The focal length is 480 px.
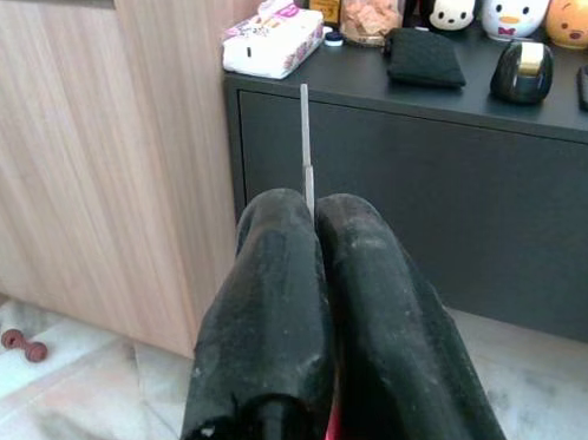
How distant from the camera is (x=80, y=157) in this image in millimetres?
605

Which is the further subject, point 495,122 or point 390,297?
point 495,122

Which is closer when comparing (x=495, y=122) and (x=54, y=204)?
(x=495, y=122)

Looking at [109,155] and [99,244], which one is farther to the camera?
[99,244]

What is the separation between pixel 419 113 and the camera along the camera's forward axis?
588 mm

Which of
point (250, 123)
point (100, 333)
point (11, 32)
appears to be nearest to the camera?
point (11, 32)

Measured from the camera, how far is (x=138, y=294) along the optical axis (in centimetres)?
75.4

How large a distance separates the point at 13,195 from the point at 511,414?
2.971ft

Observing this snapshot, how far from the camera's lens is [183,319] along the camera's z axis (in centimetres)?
74.8

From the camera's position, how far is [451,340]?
0.202 ft

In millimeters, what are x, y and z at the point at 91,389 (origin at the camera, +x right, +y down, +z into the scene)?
(-373, 312, 860)

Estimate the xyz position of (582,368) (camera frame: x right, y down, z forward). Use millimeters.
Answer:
(550, 283, 899)

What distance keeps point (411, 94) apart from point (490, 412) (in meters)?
0.586

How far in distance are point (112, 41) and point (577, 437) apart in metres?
0.922

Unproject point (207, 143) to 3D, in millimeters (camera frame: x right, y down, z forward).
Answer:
(-120, -105, 650)

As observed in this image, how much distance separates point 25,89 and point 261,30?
0.300 m

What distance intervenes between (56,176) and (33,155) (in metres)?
0.039

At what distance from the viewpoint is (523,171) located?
0.585m

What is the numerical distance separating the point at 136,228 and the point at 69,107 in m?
0.178

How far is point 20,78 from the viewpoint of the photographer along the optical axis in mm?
558

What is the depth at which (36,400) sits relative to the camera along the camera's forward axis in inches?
33.26

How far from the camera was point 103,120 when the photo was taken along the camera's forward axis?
55.0 centimetres

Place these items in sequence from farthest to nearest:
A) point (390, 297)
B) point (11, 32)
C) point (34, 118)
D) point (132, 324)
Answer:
point (132, 324)
point (34, 118)
point (11, 32)
point (390, 297)
